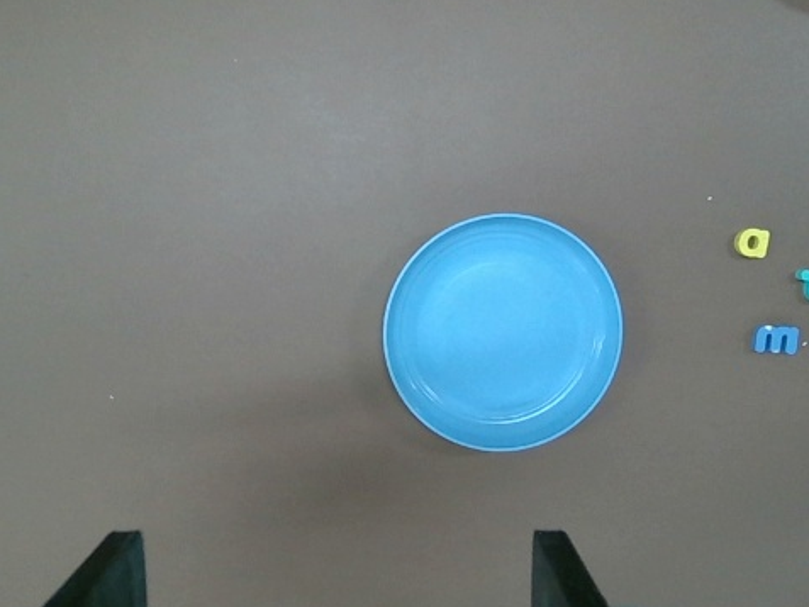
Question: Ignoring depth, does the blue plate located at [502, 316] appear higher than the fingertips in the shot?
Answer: Yes.

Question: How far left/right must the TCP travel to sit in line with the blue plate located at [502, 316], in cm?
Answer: Right by 11.2 centimetres.

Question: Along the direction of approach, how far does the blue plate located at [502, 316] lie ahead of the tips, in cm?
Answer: 39.3 centimetres.

